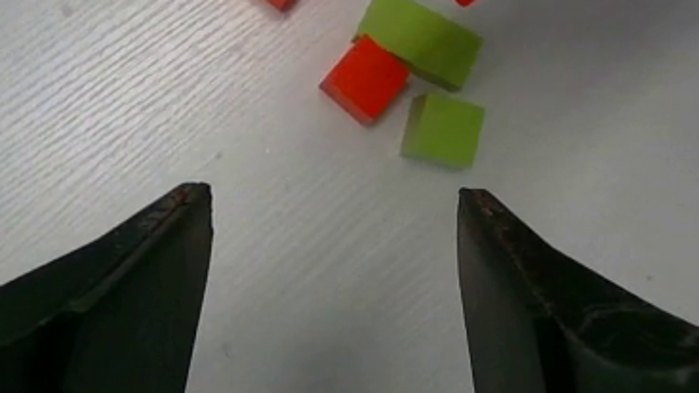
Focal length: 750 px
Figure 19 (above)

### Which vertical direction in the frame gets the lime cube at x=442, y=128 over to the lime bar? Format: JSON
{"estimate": "up"}

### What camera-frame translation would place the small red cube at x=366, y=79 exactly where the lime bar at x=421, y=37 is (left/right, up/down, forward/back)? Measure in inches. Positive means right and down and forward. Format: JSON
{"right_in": 0.9, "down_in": -0.7, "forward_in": 0.7}

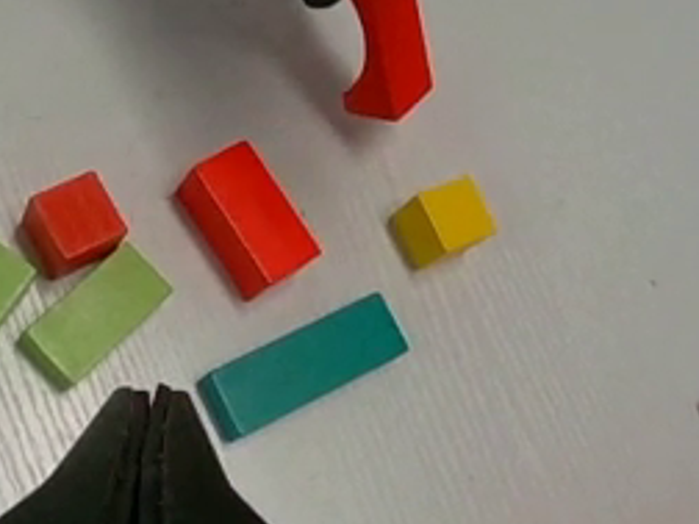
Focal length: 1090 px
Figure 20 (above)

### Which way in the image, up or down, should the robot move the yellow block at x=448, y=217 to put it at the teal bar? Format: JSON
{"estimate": "down"}

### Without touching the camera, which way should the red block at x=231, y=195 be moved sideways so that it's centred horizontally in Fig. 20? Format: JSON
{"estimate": "right"}

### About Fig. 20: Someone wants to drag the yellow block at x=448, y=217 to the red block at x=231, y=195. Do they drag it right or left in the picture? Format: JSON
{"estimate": "left"}

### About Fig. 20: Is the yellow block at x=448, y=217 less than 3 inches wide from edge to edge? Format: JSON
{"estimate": true}

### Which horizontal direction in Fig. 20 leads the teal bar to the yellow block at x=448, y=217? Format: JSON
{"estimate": "right"}

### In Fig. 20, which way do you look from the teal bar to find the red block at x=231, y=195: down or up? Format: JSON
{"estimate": "up"}

